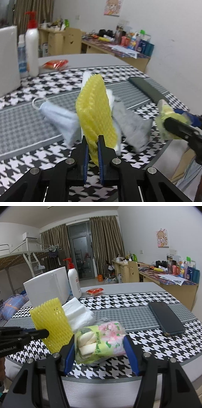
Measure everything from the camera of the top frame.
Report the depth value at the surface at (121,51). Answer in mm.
852mm.
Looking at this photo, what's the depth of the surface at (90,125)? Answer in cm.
The surface at (90,125) sits about 10.3cm away.
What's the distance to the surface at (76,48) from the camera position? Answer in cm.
The depth is 104.3cm.
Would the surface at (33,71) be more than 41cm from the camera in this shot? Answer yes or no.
no
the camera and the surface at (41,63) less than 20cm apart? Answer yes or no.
no
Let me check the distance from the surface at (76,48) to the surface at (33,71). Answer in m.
About 0.872m apart.
